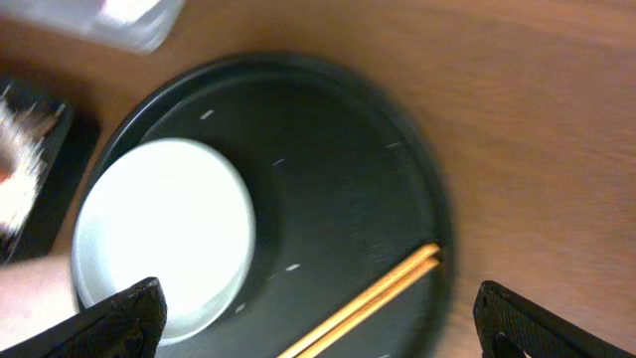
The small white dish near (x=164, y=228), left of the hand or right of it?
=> left
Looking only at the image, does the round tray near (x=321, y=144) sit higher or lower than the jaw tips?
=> higher
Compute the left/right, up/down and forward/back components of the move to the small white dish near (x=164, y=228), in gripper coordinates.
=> 15.4 centimetres to the left; 11.1 centimetres down; 20.2 centimetres forward
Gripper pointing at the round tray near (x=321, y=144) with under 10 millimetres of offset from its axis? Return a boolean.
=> false
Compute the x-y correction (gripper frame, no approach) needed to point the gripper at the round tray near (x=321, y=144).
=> 0.4 centimetres to the right; 2.8 centimetres down
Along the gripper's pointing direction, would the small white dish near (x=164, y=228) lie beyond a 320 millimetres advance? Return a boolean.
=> false
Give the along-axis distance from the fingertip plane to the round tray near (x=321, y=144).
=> 22.3 centimetres
